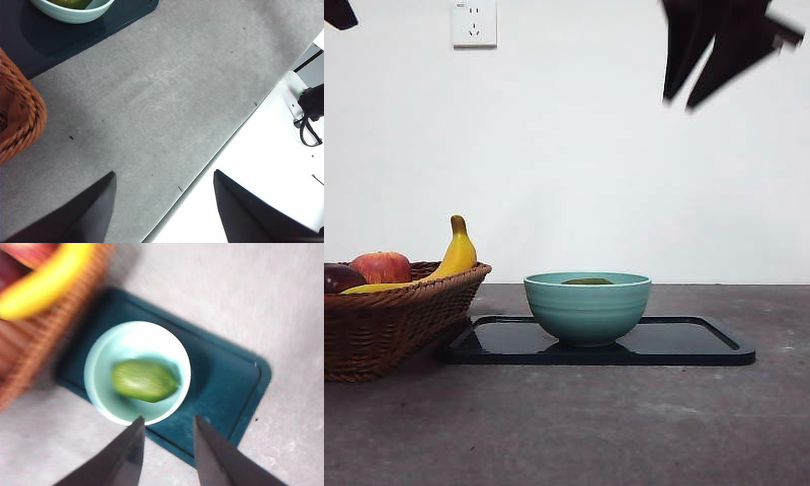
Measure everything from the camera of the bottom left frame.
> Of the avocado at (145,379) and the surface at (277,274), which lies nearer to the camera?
the avocado at (145,379)
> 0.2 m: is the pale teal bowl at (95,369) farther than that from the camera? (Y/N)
Y
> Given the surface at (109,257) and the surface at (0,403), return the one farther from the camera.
the surface at (109,257)
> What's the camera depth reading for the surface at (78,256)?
about 0.318 m
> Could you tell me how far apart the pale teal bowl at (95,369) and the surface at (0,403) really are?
about 0.116 m
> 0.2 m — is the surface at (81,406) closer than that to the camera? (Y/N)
N
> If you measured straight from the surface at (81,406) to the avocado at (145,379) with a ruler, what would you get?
about 0.118 m
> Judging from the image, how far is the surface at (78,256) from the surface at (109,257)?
about 0.083 m
